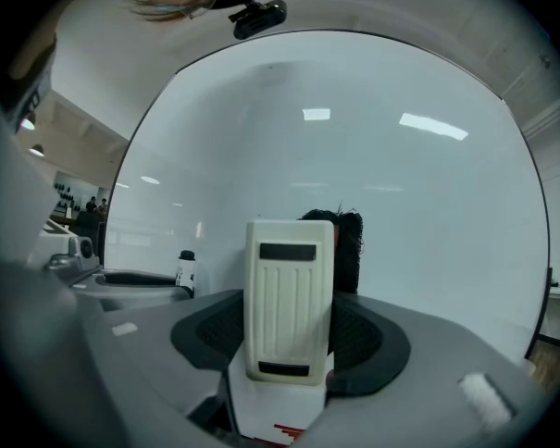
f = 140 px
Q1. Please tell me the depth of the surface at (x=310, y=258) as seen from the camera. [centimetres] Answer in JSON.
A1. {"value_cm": 7.8}

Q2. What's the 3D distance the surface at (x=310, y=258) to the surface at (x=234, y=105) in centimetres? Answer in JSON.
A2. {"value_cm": 21.7}

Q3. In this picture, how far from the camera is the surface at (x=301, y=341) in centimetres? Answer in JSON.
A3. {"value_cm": 6.8}

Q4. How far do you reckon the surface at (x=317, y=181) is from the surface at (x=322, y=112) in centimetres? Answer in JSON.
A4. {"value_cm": 8.6}

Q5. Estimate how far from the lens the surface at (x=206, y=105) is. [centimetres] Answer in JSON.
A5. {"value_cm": 17.3}

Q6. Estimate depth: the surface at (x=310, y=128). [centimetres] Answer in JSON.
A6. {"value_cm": 12.3}

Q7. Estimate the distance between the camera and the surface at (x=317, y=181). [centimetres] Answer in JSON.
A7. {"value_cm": 11.4}

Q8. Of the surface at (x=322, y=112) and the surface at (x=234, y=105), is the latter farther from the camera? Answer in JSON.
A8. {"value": true}

